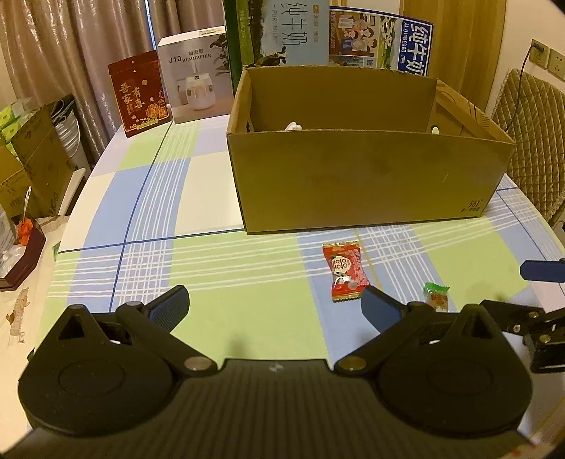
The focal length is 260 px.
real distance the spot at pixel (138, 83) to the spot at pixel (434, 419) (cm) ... 59.3
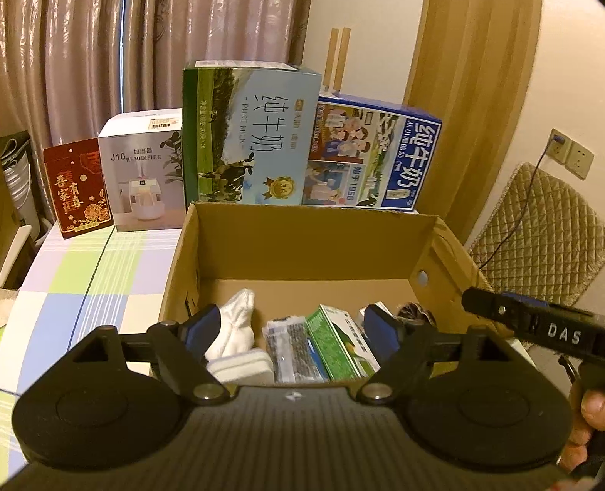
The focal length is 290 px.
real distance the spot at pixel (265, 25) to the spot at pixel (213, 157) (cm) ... 104.6
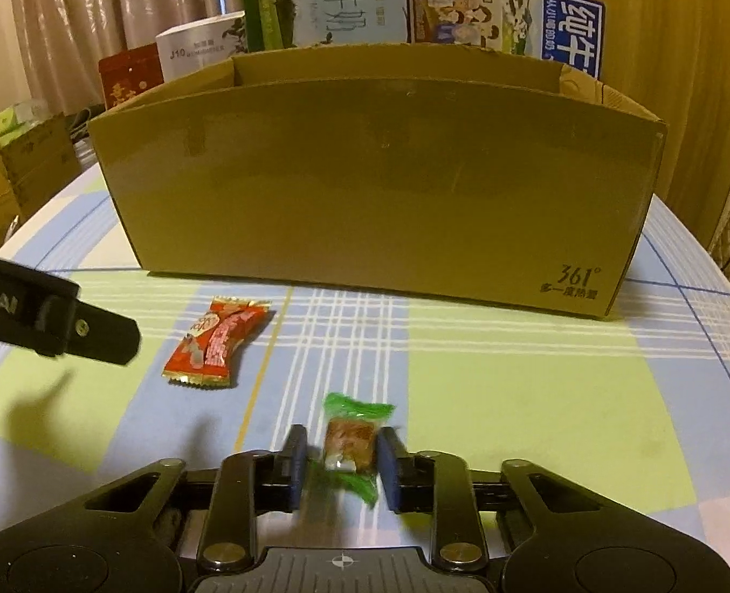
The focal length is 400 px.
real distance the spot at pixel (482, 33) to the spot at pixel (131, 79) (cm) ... 50.8
